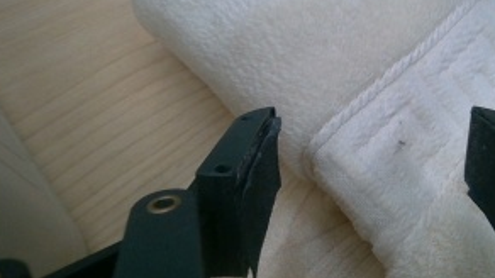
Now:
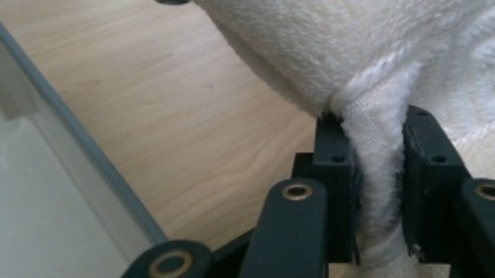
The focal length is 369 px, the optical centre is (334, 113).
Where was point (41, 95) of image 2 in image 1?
out of view
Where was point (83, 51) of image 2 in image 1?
out of view
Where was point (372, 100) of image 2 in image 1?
moved
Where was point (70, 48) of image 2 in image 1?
out of view
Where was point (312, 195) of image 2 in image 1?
on the gripper
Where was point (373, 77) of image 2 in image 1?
moved
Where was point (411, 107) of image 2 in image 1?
moved
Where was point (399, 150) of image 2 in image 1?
moved
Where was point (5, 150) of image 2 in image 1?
out of view
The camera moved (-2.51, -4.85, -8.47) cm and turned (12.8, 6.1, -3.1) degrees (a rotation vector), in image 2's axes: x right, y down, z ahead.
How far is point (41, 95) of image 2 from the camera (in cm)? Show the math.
Match in image 1: out of view, so can't triangulate
Depth ≈ 20.1 cm
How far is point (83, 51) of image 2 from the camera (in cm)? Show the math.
Match in image 1: out of view, so can't triangulate
Depth ≈ 35.0 cm
